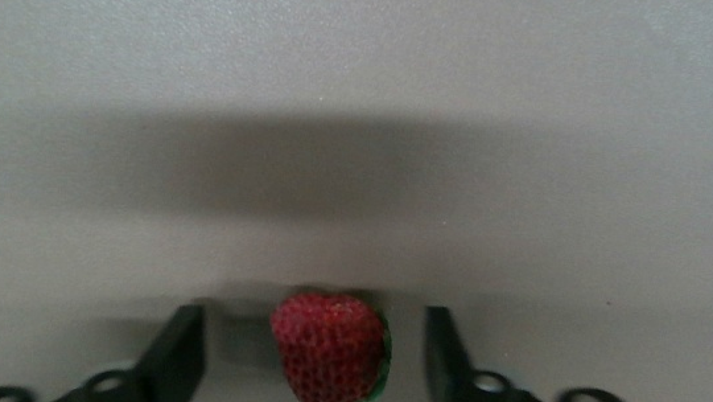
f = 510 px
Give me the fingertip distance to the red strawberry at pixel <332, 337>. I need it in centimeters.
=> 2.3 centimeters
